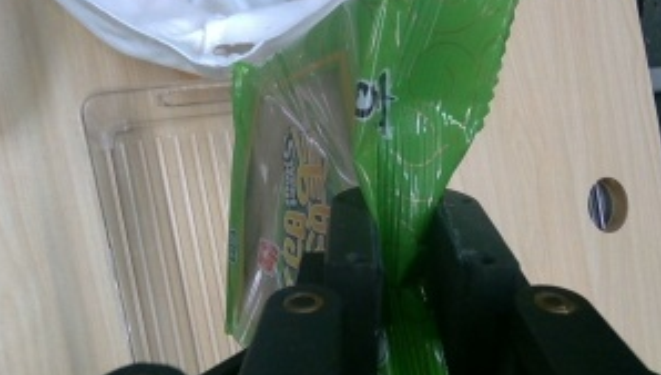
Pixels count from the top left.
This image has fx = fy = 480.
- What's the range from the camera to the spot at [440, 247] (centimetres)? Leave out the unit.
= 8.3
- Find the depth of the tray located at [156, 220]. (in centimetres) Leave out the unit.
= 29.8
- Order the spot at [211, 258] and the packet located at [389, 74] by distance to the camera: which is closest?
= packet located at [389, 74]
